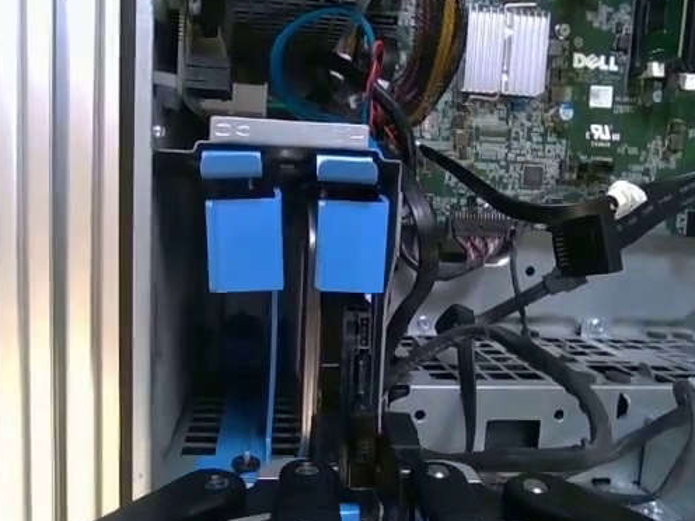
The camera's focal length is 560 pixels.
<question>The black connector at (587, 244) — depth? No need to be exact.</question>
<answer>Estimated at 5 inches.</answer>
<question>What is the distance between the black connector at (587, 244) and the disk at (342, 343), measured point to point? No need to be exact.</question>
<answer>roughly 3 inches</answer>
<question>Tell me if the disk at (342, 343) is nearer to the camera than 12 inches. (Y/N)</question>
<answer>Y</answer>
